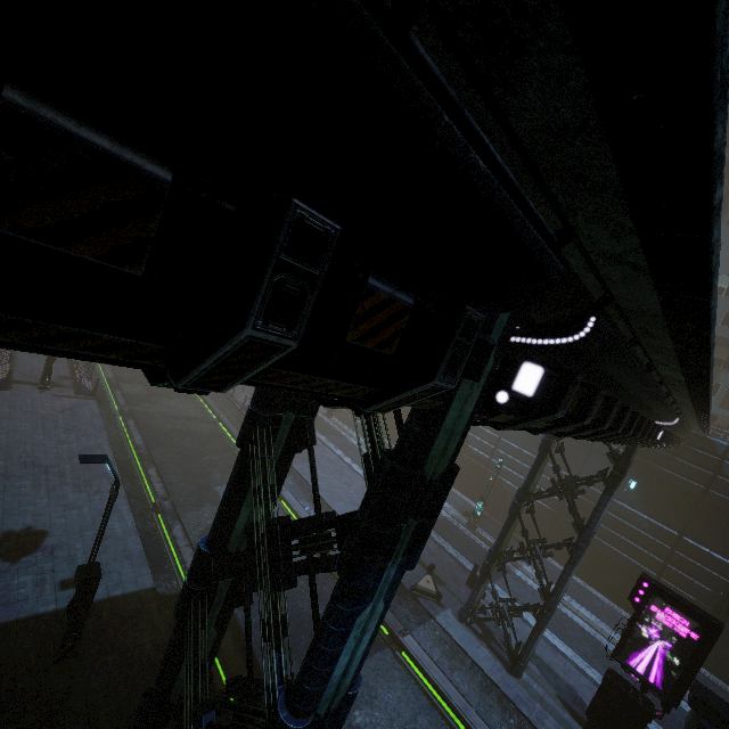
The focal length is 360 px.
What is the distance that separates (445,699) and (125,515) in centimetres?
1384

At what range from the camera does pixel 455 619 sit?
53.2ft

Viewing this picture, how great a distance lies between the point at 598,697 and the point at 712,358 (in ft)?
50.0

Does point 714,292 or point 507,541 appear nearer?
point 714,292

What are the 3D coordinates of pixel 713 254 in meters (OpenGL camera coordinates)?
(2.14, 0.67, -2.24)

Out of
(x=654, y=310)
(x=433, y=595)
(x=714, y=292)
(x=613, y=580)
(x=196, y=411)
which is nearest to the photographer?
(x=714, y=292)

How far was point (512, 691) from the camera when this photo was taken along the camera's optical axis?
13656mm

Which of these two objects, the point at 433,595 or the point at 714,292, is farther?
the point at 433,595

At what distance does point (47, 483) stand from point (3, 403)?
7.38 m

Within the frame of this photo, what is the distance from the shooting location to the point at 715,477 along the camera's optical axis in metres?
21.0

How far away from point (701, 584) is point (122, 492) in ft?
101

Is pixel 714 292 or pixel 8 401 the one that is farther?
pixel 8 401

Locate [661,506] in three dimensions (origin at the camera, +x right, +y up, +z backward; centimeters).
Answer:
(1837, -878, -2256)

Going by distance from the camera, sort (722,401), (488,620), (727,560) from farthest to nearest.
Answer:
1. (722,401)
2. (727,560)
3. (488,620)

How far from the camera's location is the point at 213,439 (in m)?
25.9

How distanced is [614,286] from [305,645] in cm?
1556

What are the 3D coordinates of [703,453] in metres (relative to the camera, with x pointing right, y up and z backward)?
(20.05, -5.29, -21.56)

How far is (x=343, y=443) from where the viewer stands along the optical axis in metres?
31.8

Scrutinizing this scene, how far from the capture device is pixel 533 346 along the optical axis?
13.1 feet

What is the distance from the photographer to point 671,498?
2231 cm

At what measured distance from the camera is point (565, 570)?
13.8 m

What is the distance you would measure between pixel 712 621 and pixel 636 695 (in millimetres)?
3817

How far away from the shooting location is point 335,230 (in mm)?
1470
